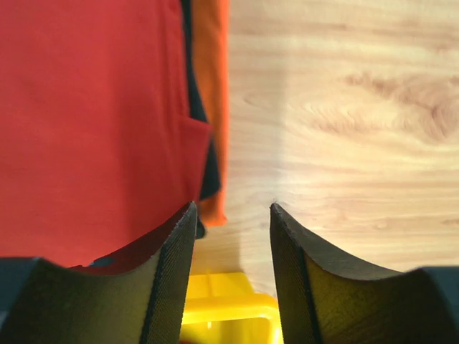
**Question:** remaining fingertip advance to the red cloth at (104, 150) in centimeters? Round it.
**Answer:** Roughly 5 cm.

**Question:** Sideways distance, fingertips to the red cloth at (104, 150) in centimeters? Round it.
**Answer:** 8 cm left, roughly.

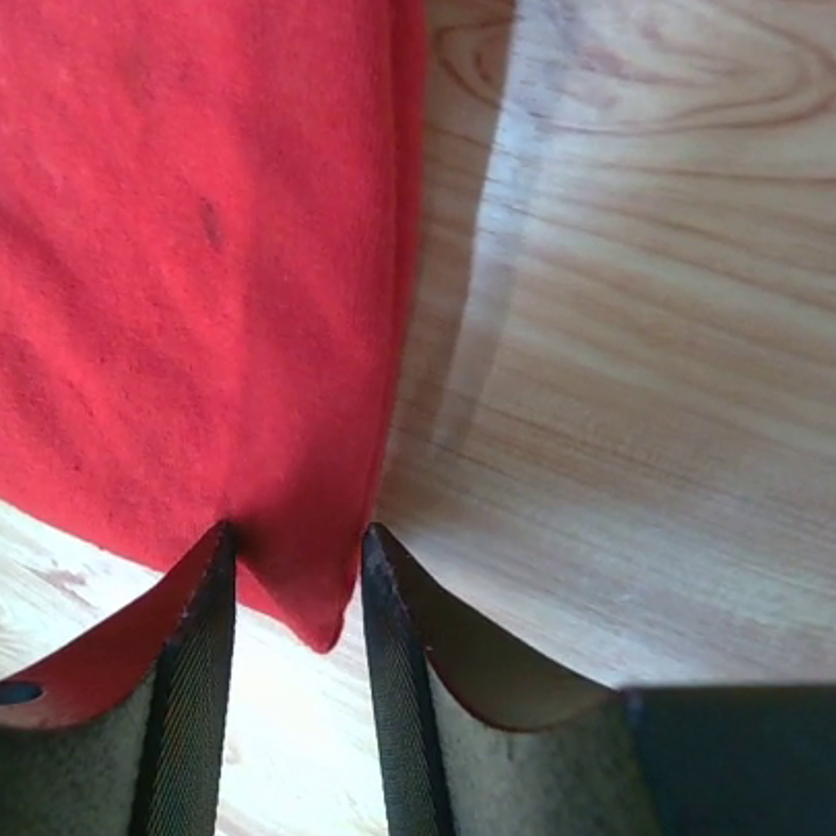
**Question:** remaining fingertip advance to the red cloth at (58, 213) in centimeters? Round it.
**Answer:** Roughly 4 cm.

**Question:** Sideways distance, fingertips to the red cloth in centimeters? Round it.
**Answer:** 4 cm left, roughly.

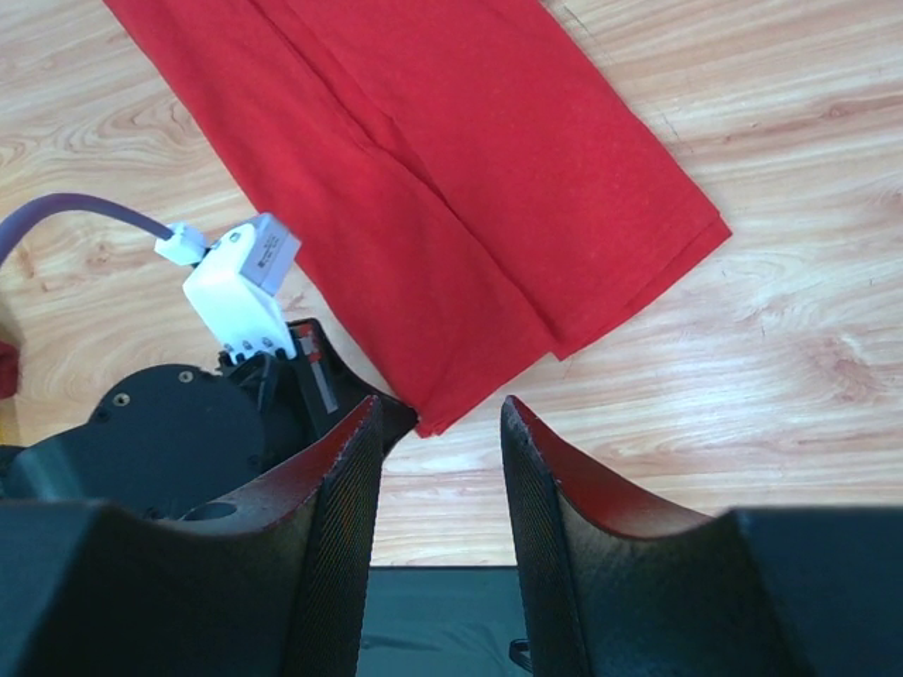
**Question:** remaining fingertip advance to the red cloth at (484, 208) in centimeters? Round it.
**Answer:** Roughly 22 cm.

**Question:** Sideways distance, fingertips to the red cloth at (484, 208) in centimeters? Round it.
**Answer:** 3 cm right, roughly.

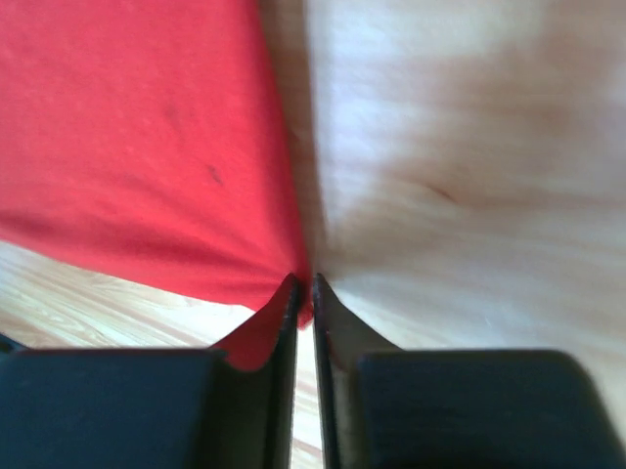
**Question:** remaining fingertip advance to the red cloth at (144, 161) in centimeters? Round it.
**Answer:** Roughly 4 cm.

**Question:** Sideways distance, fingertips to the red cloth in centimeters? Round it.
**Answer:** 7 cm left, roughly.

